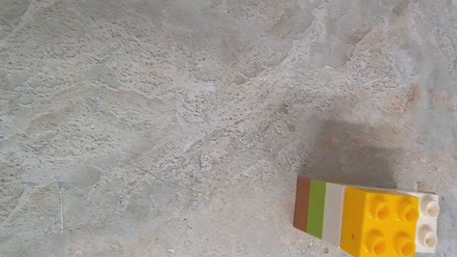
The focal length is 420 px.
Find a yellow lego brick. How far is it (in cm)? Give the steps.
Pixel: (378, 213)
Endpoints: (342, 222), (416, 229)
Span in pixels = √((416 − 342)² + (229 − 222)²) = 74 px
True span ≈ 3.6 cm
Distance = focal length × true span / span in pixels = 420 × 3.6 / 74 = 20.4 cm
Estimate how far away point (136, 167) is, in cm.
24.5
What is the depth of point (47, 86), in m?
0.232
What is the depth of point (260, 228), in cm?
26.5
